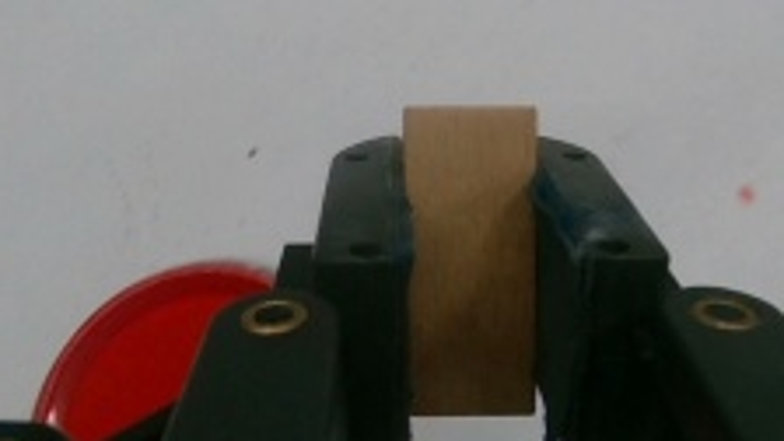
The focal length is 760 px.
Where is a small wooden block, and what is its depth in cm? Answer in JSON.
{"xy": [467, 145], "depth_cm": 9.5}
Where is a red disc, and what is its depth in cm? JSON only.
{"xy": [117, 376], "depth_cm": 17.8}
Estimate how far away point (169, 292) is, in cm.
18.4
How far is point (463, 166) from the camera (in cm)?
9.6
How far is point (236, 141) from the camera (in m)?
0.21
